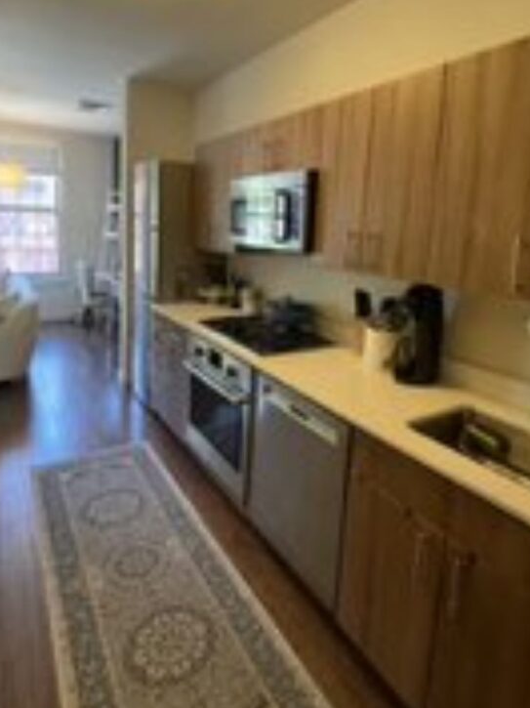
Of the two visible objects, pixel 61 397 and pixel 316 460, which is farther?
pixel 61 397

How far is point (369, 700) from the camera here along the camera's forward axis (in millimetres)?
1819

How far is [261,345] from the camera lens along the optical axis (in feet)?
8.51

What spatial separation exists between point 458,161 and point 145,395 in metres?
2.96

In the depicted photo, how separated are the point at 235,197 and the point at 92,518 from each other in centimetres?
197

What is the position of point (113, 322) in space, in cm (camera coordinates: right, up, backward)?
(-199, 44, -649)

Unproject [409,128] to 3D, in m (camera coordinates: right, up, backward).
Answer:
(0.54, 0.86, -1.82)

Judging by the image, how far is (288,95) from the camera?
9.58ft

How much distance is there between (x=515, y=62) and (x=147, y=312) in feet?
9.53

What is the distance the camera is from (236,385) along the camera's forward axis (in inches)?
98.6

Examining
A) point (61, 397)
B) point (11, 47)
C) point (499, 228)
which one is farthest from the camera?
point (61, 397)

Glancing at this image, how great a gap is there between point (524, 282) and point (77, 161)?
652 cm

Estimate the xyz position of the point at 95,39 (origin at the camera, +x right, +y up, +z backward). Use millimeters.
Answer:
(-1097, 2030, -2963)

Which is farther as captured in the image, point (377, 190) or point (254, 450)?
point (254, 450)

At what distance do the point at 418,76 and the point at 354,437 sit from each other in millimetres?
1327

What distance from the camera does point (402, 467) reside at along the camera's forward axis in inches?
62.8

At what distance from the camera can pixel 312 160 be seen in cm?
235

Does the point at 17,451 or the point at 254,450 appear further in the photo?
the point at 17,451

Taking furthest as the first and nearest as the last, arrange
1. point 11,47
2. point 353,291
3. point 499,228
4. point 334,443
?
1. point 11,47
2. point 353,291
3. point 334,443
4. point 499,228

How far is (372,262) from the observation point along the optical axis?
2054 millimetres

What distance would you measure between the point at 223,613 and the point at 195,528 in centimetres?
55

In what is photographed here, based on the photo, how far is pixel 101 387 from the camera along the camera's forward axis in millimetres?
4456

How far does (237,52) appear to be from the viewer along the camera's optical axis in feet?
10.2
